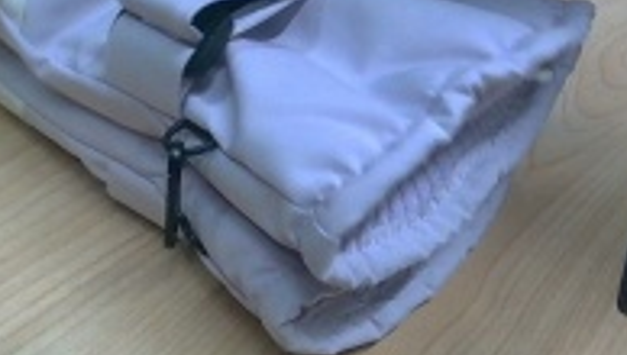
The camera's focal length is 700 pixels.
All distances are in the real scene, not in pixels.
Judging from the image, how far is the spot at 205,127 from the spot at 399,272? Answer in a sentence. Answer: Going straight from the spot at 205,127 to the spot at 399,272 covers 57mm.
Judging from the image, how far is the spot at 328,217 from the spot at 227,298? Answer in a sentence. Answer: Going straight from the spot at 328,217 to the spot at 227,298 covers 51mm.
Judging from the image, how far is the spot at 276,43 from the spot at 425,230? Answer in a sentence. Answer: Going straight from the spot at 276,43 to the spot at 425,230 covers 54mm.
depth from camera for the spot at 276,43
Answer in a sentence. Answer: From where the picture was taken, the spot at 276,43 is about 161mm away.
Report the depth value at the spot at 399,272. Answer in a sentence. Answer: The depth of the spot at 399,272 is 170mm.
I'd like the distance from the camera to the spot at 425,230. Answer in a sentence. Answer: From where the picture was taken, the spot at 425,230 is about 160mm away.
